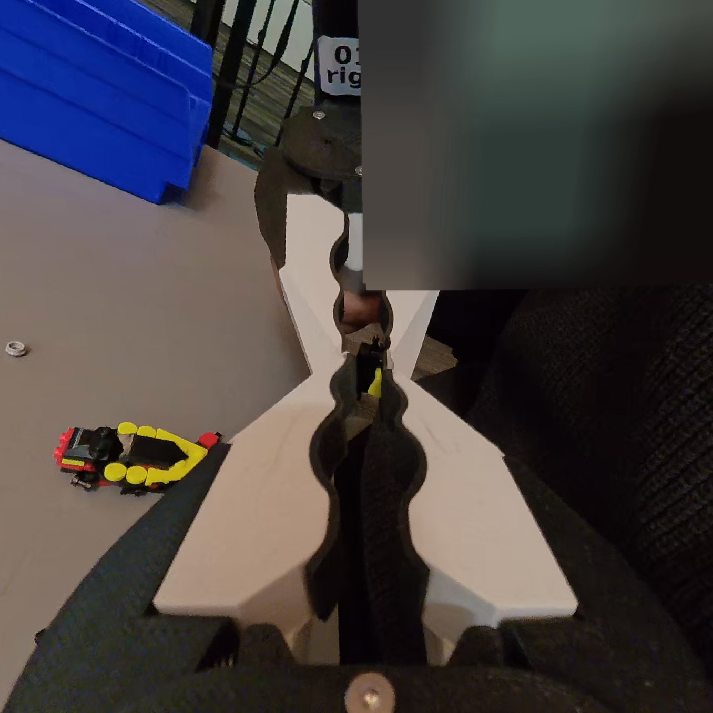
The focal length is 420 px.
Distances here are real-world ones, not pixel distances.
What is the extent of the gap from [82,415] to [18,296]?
0.092 meters

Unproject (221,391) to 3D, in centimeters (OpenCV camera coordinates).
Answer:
(-8.4, 2.6, 27.3)

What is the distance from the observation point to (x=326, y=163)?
0.204 m

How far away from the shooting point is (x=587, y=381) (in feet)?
0.607

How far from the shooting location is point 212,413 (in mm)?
255

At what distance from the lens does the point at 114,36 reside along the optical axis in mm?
492

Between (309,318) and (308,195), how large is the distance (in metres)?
0.064

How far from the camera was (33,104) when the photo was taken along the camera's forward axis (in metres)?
0.356

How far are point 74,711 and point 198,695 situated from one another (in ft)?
0.055

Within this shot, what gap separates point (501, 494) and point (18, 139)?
453 mm

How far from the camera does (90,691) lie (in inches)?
1.99

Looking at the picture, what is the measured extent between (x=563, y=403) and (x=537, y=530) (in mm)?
143

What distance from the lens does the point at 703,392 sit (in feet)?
0.438

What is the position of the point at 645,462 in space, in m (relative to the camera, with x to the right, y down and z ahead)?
(0.104, 0.039, 0.143)

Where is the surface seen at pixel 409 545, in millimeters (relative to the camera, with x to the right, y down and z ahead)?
(10, 34, 71)

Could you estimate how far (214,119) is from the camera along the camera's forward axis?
6.969 feet

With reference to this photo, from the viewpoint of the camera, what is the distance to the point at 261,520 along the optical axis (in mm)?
76
